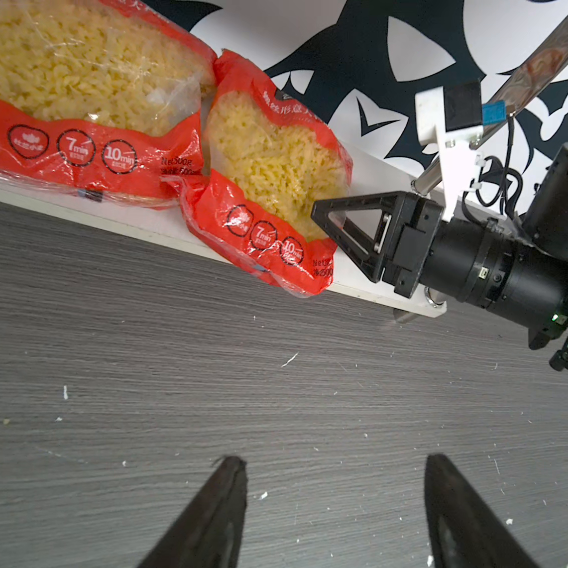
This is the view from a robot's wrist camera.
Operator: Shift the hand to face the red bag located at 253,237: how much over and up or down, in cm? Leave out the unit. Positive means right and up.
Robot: -5.8, 0.5
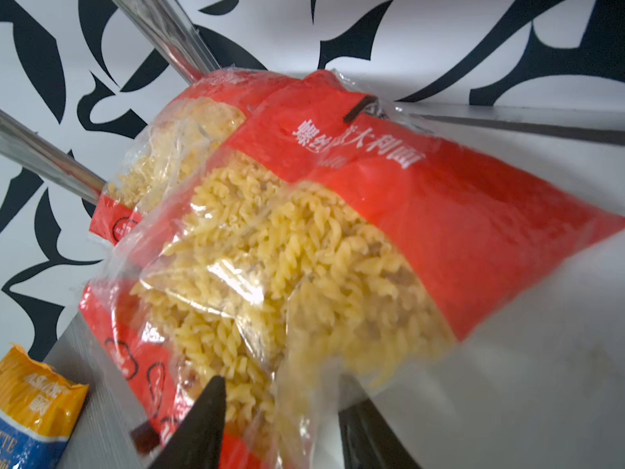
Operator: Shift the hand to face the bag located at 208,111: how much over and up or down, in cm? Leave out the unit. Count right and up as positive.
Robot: -5.3, 7.5
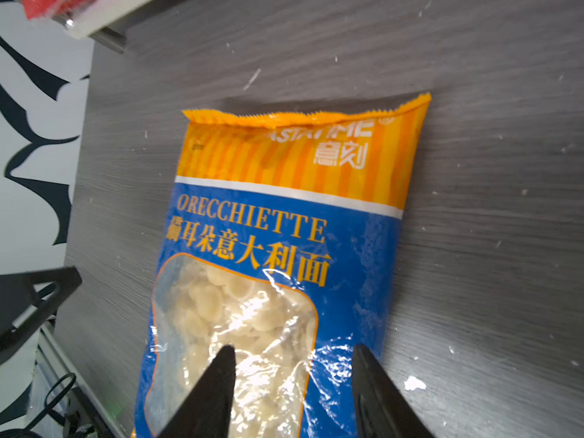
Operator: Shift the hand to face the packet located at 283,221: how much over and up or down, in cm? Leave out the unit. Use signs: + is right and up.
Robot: -0.4, 1.7
